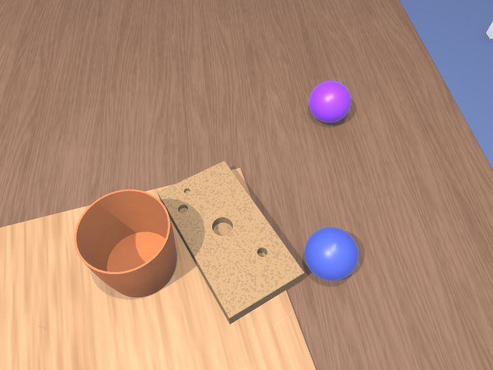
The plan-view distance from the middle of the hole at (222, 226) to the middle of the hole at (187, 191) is 4.5 centimeters.
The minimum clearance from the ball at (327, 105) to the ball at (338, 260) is 11.9 centimeters.
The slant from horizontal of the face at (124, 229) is 84°.
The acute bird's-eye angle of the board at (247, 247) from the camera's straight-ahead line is 32°.
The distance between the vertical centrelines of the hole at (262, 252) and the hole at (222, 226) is 3.8 centimeters.
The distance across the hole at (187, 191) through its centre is 0.5 centimeters.
